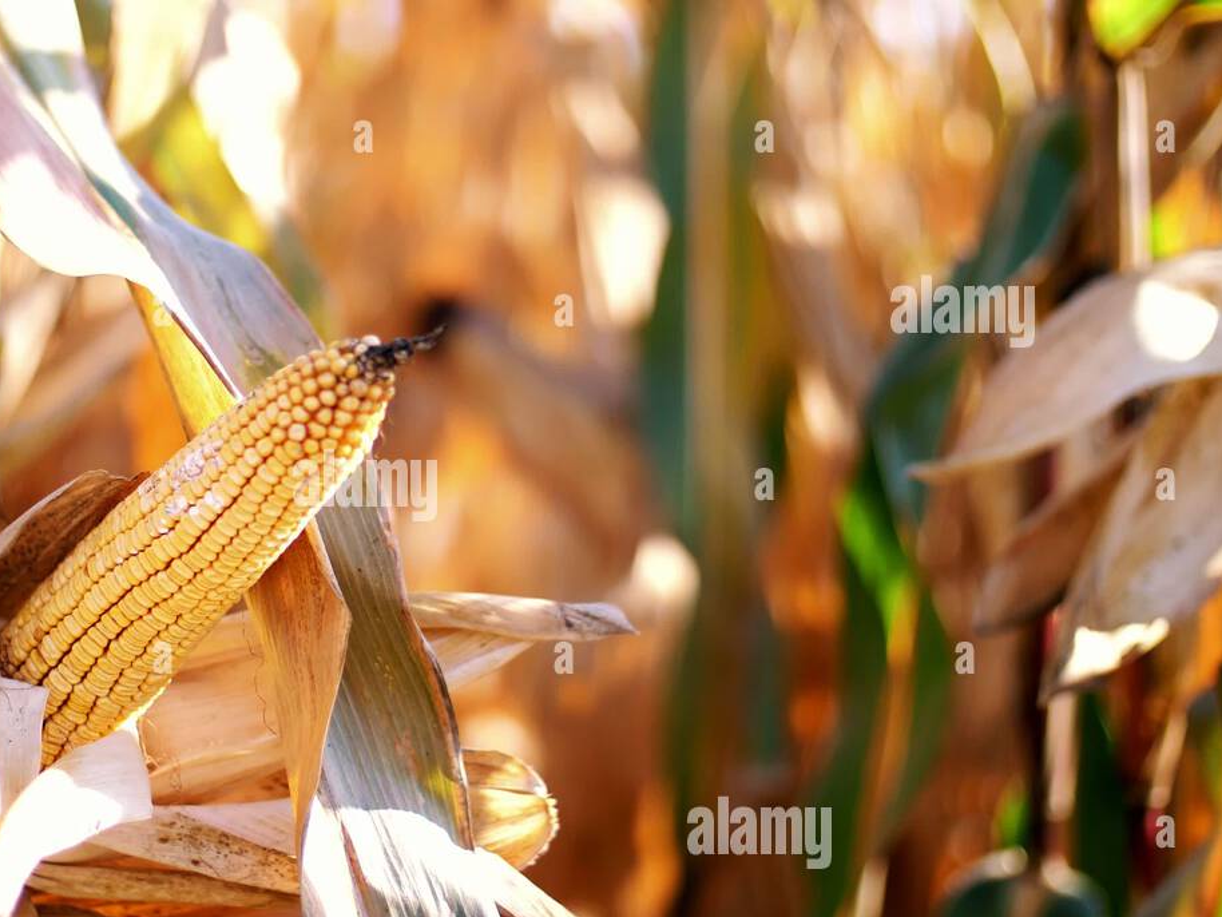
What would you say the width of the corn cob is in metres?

0.041 meters

